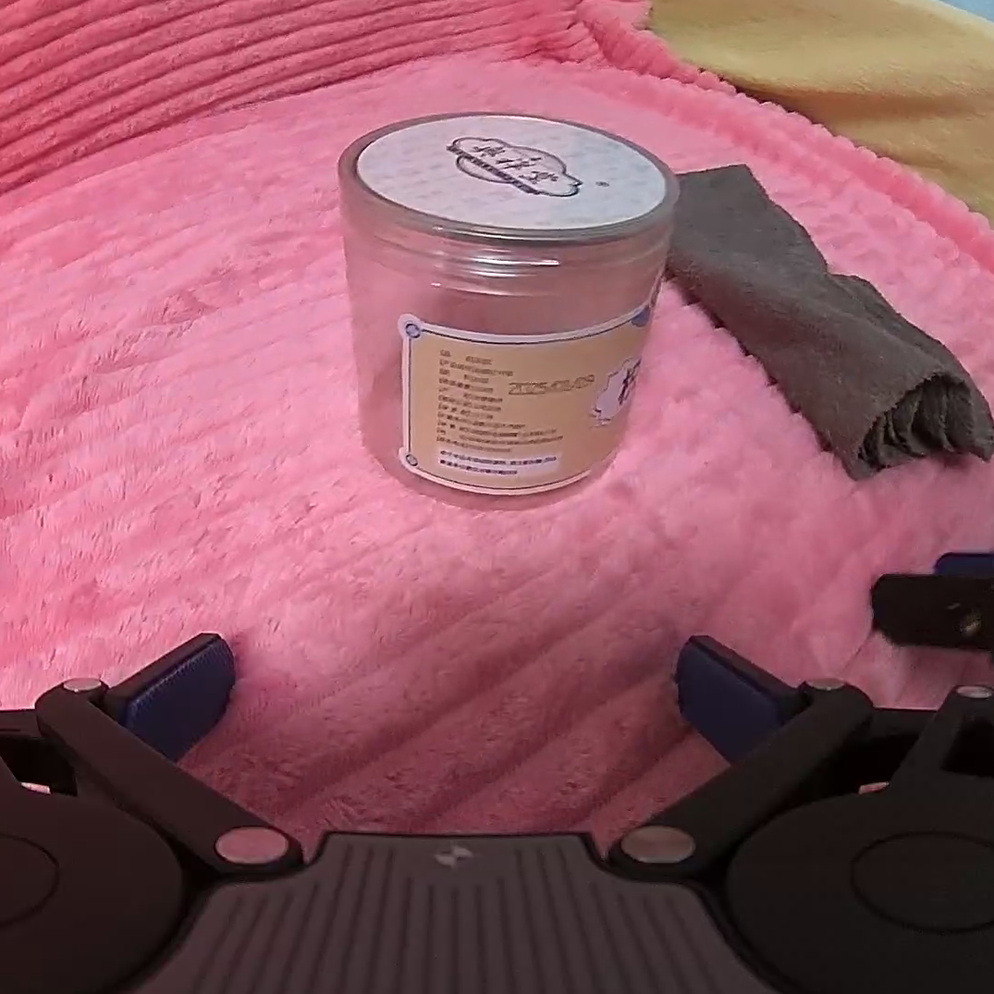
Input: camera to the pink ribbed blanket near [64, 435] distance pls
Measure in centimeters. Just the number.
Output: 21.1
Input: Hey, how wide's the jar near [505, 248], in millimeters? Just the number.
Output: 76
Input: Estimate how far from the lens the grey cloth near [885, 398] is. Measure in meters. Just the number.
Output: 0.168
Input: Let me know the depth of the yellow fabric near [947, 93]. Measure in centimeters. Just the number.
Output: 36.1
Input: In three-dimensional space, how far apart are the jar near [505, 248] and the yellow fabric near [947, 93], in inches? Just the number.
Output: 19.3
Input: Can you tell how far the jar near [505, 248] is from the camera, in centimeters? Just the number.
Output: 13.9
